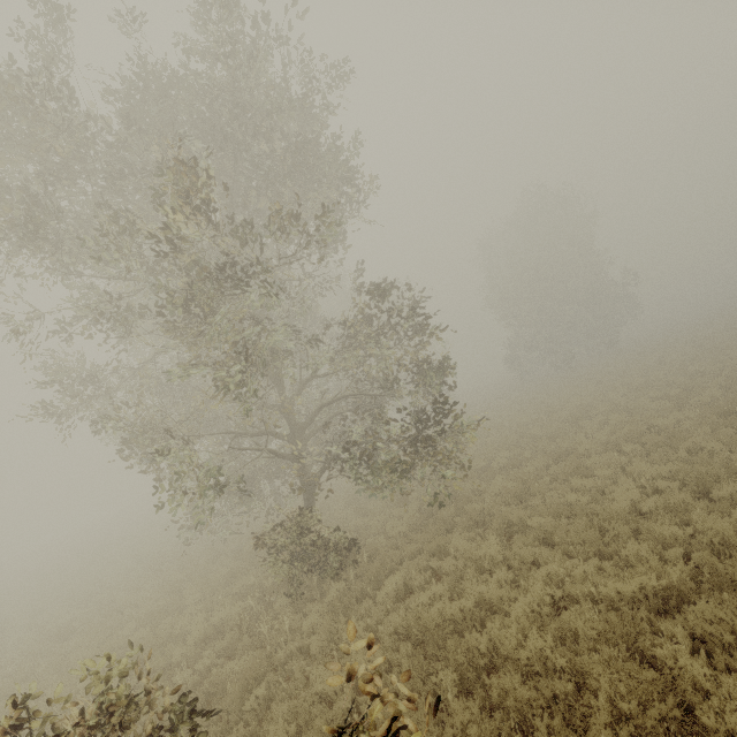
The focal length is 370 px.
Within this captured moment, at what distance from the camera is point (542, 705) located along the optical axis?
184 inches

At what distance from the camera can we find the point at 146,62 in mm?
10062

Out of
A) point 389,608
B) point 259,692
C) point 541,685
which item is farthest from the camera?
point 389,608

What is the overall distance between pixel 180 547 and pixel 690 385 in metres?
26.5

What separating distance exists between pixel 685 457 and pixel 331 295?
29.9 meters

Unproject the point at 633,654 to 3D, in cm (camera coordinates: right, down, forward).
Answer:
(380, 410, 528)

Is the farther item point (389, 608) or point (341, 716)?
point (389, 608)

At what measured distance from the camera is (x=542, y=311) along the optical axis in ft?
113

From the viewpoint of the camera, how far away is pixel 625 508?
28.0 feet

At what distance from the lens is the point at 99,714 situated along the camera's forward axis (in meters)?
4.23

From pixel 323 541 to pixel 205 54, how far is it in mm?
14366

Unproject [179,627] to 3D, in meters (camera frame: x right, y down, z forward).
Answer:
(-5.39, 7.35, 10.48)

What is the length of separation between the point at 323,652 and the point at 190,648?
12.5ft

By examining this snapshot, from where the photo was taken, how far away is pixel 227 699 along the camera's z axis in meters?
7.19

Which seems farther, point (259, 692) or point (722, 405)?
point (722, 405)

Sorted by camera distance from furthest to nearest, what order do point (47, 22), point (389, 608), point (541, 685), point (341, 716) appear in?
point (47, 22), point (389, 608), point (341, 716), point (541, 685)

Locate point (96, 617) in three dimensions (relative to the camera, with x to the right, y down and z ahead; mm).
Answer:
(-10589, 9694, 14328)

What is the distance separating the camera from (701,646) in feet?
16.4

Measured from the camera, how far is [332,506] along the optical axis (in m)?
17.6

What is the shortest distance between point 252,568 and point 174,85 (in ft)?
52.3

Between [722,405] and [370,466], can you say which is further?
[722,405]

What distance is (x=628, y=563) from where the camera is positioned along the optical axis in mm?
7148

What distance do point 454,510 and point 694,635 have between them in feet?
23.5
